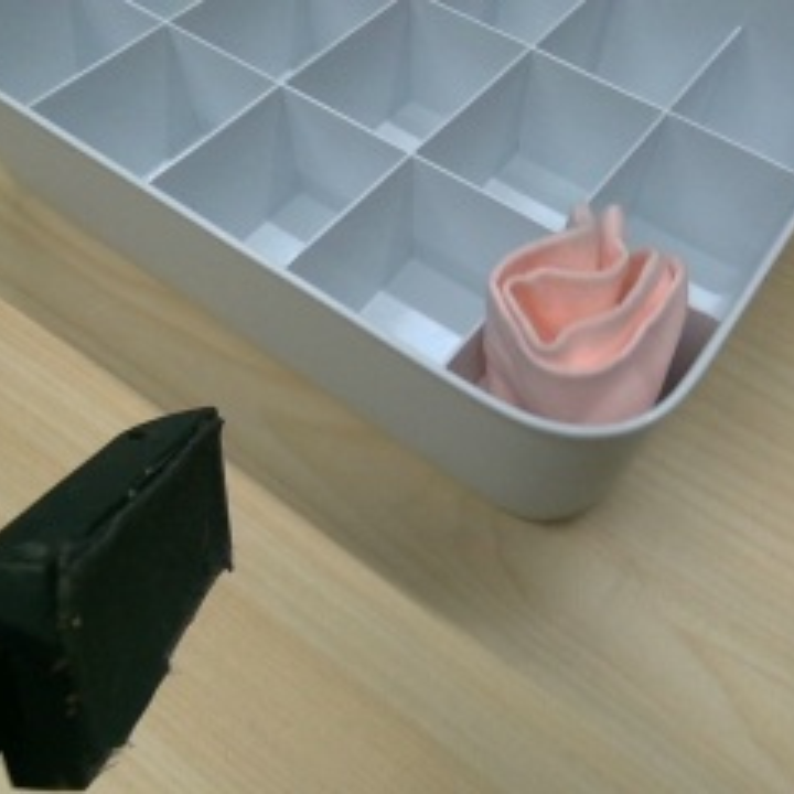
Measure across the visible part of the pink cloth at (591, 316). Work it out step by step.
Real size: about 5.6 cm
Edge pixels: (490, 281), (677, 347)
Apparent size = sqrt((677 - 490)^2 + (347 - 281)^2) = 198 px
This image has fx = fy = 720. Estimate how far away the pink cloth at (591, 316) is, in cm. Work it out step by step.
Distance = focal length * real size / apparent size = 720 * 5.6 / 198 = 20.4 cm
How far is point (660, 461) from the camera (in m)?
0.260
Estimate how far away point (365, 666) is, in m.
0.220
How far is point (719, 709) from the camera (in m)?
0.219
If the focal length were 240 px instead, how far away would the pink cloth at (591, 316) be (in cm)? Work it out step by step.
Distance = focal length * real size / apparent size = 240 * 5.6 / 198 = 6.8 cm
